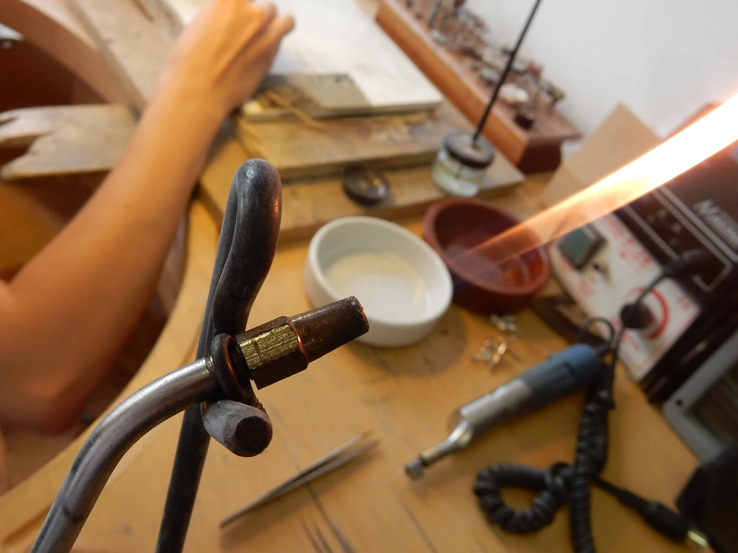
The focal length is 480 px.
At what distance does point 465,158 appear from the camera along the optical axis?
60 centimetres

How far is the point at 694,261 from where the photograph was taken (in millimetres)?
491

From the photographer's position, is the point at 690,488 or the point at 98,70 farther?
the point at 98,70

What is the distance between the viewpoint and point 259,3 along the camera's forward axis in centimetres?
62

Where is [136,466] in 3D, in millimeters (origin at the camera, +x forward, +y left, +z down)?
(358, 173, 141)

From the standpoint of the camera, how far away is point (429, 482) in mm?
417

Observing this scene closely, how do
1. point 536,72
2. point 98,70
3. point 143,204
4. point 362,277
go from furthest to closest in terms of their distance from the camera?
point 536,72 → point 98,70 → point 362,277 → point 143,204

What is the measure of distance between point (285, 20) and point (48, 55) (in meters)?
0.34

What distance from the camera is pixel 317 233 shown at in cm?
50

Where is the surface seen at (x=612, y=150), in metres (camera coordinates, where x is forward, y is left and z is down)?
(0.61, -0.31, -0.16)

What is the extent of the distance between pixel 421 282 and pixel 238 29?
37 centimetres

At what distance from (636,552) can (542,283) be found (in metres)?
0.27

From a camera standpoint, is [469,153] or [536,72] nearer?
[469,153]

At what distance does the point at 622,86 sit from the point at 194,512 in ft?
2.61

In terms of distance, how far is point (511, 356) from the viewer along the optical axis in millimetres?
533

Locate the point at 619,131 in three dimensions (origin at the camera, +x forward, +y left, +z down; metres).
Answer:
(0.61, -0.31, -0.18)

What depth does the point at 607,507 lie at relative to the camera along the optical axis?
0.45 m

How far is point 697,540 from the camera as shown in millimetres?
440

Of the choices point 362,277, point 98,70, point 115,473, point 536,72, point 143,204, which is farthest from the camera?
point 536,72

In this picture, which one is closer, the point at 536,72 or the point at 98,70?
the point at 98,70

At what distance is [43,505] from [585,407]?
1.58 ft

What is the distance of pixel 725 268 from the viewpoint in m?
0.47

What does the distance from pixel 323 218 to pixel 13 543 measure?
38cm
